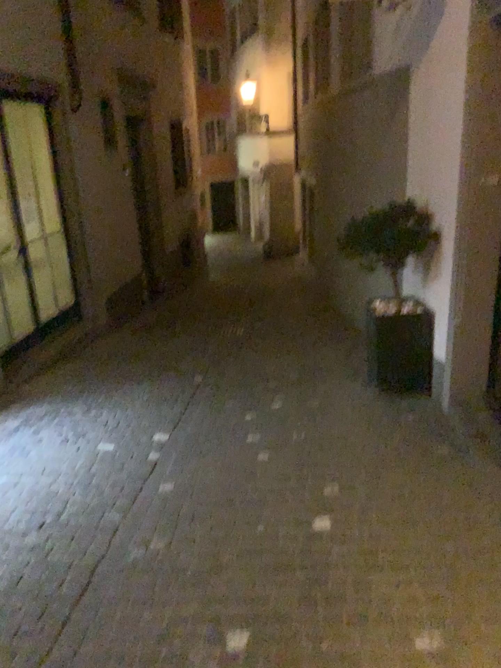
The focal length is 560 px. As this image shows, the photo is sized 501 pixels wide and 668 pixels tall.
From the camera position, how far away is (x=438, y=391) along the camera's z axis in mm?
3848

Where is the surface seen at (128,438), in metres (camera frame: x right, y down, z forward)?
(-0.85, 0.78, 3.89)

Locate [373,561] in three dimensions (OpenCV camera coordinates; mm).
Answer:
(554, 1049, 2484)

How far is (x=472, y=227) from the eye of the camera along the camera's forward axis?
342 cm

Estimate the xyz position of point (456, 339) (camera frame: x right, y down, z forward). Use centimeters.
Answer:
(135, 8, 362)

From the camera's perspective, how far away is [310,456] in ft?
12.0

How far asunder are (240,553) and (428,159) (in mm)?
3035

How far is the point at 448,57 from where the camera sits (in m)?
3.57

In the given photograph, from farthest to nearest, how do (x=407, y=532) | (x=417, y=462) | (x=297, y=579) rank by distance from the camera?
(x=417, y=462)
(x=407, y=532)
(x=297, y=579)

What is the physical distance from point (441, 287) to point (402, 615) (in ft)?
7.18

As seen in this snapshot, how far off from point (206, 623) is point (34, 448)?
202 cm

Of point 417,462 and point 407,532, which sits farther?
point 417,462

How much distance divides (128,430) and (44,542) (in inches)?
50.8

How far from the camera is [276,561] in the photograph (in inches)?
98.5

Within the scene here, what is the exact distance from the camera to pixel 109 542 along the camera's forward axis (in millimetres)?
2748

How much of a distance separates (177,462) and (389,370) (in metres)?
1.80

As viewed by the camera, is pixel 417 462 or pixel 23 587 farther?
pixel 417 462

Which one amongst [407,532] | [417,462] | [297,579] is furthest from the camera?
[417,462]

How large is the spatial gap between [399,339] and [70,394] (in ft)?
8.87

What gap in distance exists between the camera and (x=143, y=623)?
2.17m

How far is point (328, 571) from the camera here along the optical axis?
2412mm

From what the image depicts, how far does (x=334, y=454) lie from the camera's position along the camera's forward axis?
12.0ft
